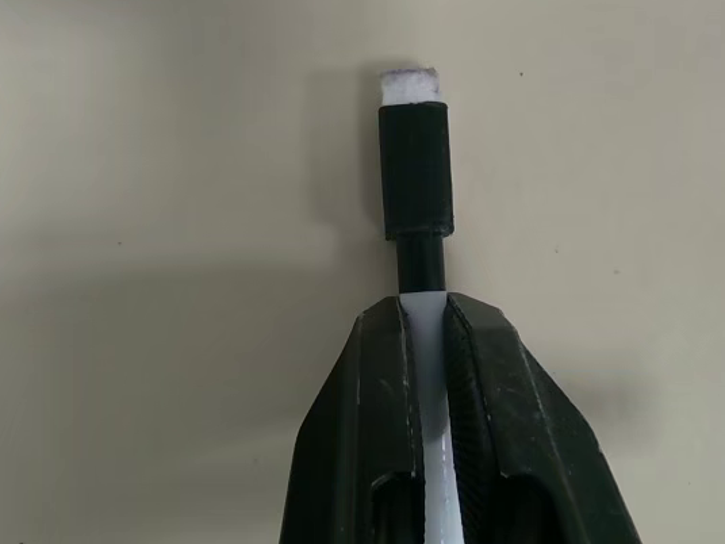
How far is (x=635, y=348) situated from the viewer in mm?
102

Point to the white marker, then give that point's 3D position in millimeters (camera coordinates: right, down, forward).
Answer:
(417,195), at (9, -13, 92)

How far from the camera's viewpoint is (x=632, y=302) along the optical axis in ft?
0.338

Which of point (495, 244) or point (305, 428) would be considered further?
point (495, 244)

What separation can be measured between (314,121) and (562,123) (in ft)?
0.158

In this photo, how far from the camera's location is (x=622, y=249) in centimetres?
10.3

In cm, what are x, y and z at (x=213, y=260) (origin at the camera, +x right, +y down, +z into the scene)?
(-2.8, -0.2, 10.1)

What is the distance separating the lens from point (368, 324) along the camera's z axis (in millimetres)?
84

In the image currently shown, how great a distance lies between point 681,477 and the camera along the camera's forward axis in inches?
3.99

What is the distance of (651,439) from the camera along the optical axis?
4.00 inches

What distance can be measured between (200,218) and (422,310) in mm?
45

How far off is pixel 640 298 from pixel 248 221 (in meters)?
0.077

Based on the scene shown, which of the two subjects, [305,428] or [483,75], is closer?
[305,428]

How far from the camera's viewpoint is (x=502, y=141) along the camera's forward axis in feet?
0.338

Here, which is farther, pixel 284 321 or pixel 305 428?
pixel 284 321

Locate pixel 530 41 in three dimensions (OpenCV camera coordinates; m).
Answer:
(0.033, -0.046, 0.104)

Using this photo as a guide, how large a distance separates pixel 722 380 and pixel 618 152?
0.162ft

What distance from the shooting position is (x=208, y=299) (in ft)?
0.330
